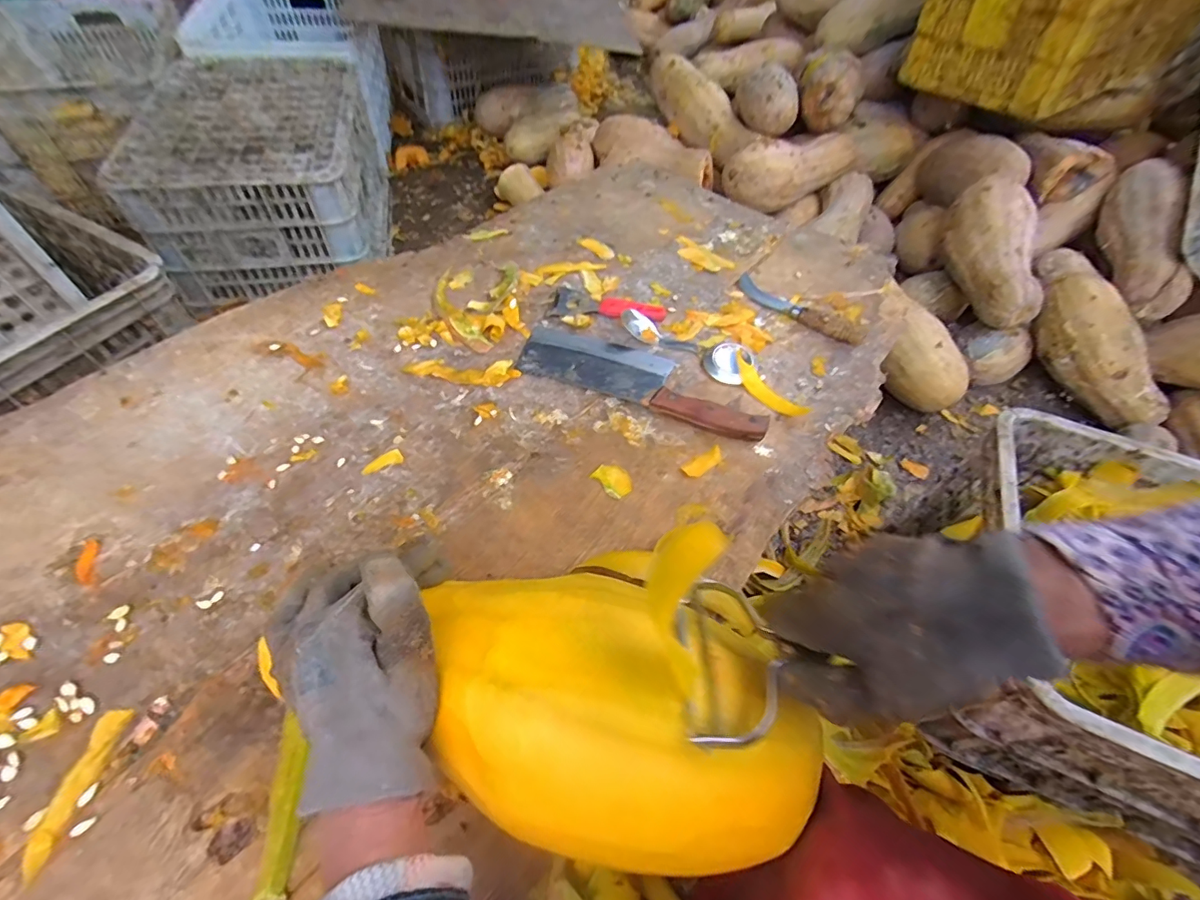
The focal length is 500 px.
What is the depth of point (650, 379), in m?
0.568
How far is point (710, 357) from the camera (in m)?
0.609
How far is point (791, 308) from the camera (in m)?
0.649
